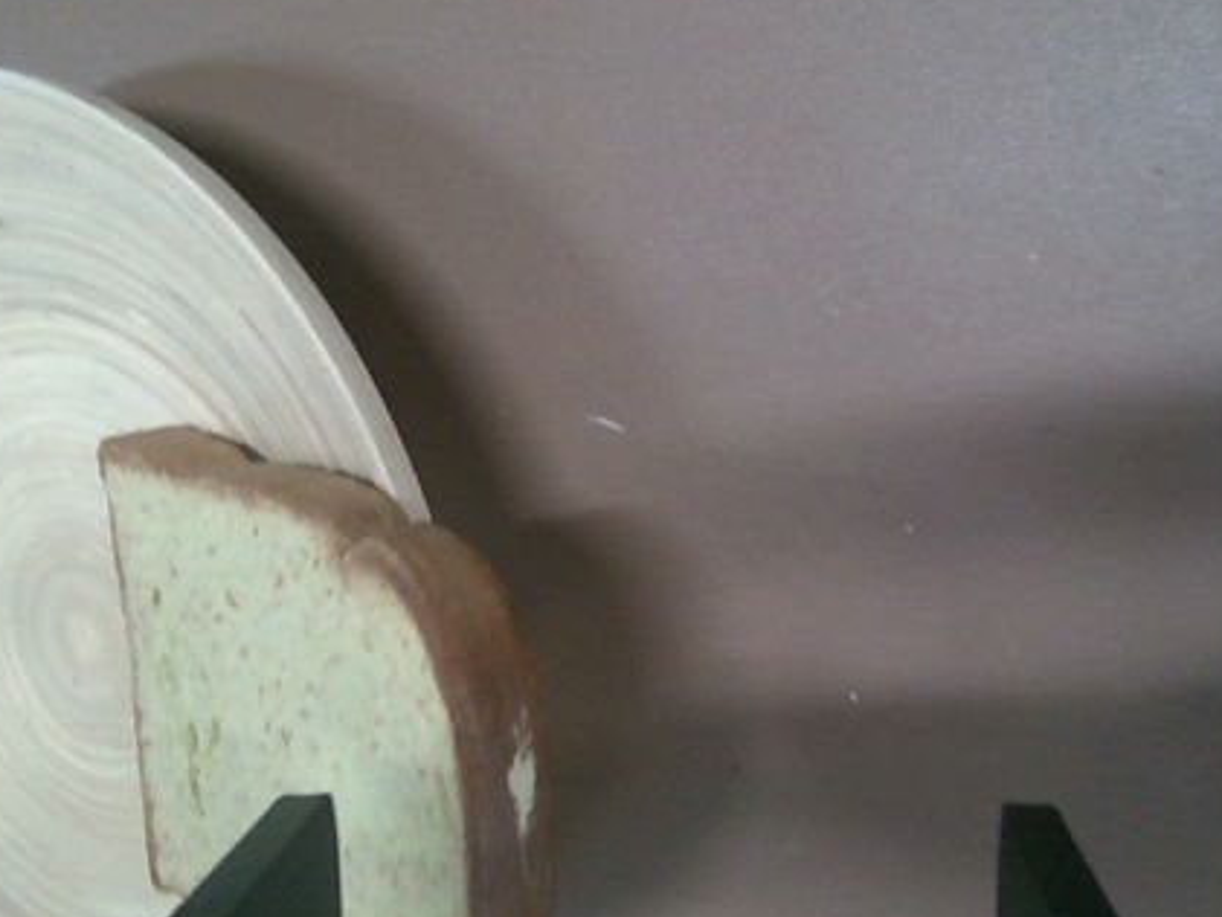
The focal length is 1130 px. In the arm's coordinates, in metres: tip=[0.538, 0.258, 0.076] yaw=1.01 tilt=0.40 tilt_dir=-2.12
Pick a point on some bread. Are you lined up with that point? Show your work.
Bread: pixel (323, 639)
Where the gripper would land: (844, 666)
Offset right in the picture ≈ -0.087 m
Offset up in the picture ≈ 0.013 m
Picture right, in the arm's axes = (cos(yaw), sin(yaw)) = (cos(1.01), sin(1.01)) = (0.532, 0.847)
Picture up, in the arm's axes = (-sin(yaw), cos(yaw)) = (-0.847, 0.532)
Move = offset right · picture right + offset up · picture up = -0.087 · (0.532, 0.847) + 0.013 · (-0.847, 0.532) = (-0.057, -0.067) m
New position = tip + move = (0.538, 0.258) + (-0.057, -0.067) = (0.481, 0.191) m
Length of the move = √((-0.057)² + (-0.067)²) = 0.088 m
Lined up (within 0.02 m)? 0.088 ≥ 0.02, so no
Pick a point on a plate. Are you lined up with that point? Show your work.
Plate: pixel (44, 282)
Where the gripper would land: (844, 666)
Offset right in the picture ≈ -0.208 m
Offset up in the picture ≈ 0.083 m
Picture right, in the arm's axes = (cos(yaw), sin(yaw)) = (cos(1.01), sin(1.01)) = (0.532, 0.847)
Picture up, in the arm's axes = (-sin(yaw), cos(yaw)) = (-0.847, 0.532)
Move = offset right · picture right + offset up · picture up = -0.208 · (0.532, 0.847) + 0.083 · (-0.847, 0.532) = (-0.181, -0.132) m
New position = tip + move = (0.538, 0.258) + (-0.181, -0.132) = (0.357, 0.126) m
Length of the move = √((-0.181)² + (-0.132)²) = 0.224 m
Lined up (within 0.02 m)? 0.224 ≥ 0.02, so no
